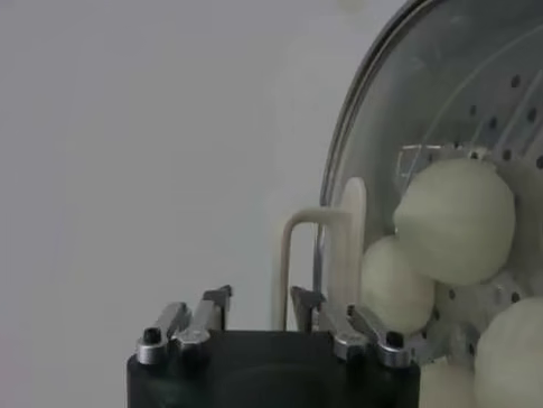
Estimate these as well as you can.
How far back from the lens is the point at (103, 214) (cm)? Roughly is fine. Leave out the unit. 49
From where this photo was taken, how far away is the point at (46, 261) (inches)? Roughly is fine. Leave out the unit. 19
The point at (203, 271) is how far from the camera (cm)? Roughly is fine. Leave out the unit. 50
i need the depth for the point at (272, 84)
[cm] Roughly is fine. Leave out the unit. 49
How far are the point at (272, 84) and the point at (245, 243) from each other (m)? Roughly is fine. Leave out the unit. 0.21
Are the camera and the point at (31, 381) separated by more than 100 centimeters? nope
